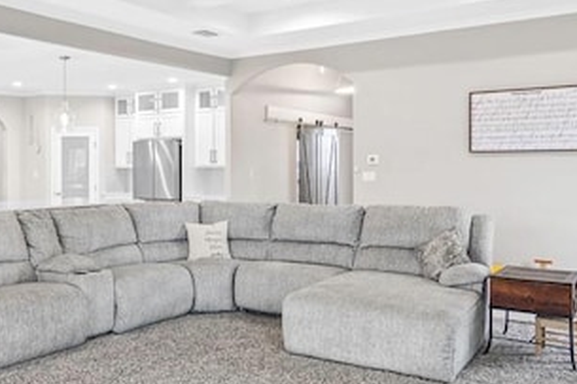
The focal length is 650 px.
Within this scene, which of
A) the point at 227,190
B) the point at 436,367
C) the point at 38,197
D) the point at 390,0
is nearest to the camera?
the point at 436,367

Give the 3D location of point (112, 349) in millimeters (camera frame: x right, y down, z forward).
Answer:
(-1108, 986, 4001)

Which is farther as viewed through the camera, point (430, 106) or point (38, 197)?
point (38, 197)

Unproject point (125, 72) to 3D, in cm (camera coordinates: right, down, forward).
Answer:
(-203, -149, 786)

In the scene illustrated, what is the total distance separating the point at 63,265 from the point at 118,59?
3.18 meters

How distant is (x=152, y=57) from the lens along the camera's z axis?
704 cm

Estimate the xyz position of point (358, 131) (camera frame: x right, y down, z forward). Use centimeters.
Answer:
(74, -67, 734)

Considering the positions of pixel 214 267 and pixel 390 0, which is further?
pixel 390 0

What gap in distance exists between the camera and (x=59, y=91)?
960cm

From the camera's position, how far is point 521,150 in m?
6.49

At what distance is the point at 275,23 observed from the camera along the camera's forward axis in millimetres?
6946

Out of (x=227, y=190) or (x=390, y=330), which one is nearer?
(x=390, y=330)

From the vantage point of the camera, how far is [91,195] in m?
10.2

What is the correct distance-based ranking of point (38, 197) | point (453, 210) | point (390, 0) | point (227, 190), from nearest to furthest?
point (453, 210)
point (390, 0)
point (227, 190)
point (38, 197)

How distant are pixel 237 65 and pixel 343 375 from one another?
17.2 feet

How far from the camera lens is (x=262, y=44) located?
7.43 metres

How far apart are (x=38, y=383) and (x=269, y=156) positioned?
18.9 ft

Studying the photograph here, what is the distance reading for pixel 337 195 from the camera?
31.8 ft

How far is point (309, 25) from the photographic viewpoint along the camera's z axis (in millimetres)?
6712

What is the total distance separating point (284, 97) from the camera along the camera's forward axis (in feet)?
30.2

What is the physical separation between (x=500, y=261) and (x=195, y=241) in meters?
3.04

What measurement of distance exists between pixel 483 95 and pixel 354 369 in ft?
12.3

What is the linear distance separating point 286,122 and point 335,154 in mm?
1098
